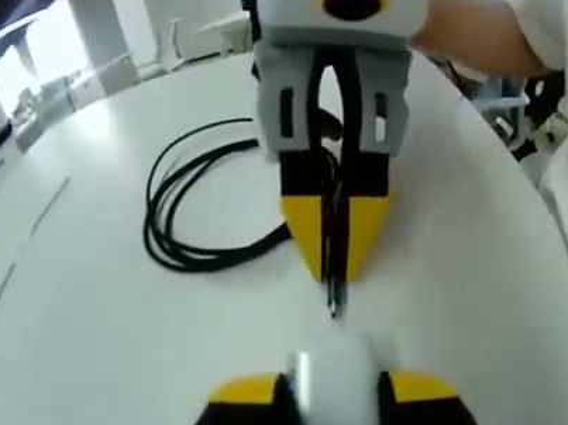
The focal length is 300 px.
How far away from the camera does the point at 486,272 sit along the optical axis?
0.142m

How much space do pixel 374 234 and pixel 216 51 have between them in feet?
14.506

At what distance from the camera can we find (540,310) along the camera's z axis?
114 mm

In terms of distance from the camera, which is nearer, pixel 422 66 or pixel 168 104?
pixel 422 66

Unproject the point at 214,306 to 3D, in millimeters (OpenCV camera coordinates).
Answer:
(-43, 55, 169)

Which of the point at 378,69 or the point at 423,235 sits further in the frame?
the point at 423,235

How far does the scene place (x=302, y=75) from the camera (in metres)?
0.143

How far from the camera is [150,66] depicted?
2505 millimetres

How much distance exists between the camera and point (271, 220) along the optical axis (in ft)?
0.691

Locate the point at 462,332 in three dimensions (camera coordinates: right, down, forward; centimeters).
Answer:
(9.1, 6.1, 12.3)

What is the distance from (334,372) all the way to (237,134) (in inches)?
10.86

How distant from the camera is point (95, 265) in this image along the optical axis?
0.221 m

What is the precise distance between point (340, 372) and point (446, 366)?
6.4cm

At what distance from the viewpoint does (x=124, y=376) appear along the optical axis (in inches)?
5.67

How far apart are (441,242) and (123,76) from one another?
11.576 feet

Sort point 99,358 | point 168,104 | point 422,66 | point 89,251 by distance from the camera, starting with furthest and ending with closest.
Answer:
point 168,104
point 422,66
point 89,251
point 99,358

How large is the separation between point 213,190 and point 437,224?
18.1 cm

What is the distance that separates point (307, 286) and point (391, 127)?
10.0 centimetres

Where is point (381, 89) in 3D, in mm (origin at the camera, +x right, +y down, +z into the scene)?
(49, -67, 142)

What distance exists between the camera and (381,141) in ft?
0.481

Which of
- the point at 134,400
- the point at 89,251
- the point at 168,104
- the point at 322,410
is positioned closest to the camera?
the point at 322,410

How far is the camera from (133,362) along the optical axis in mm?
150

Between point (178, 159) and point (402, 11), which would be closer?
point (402, 11)
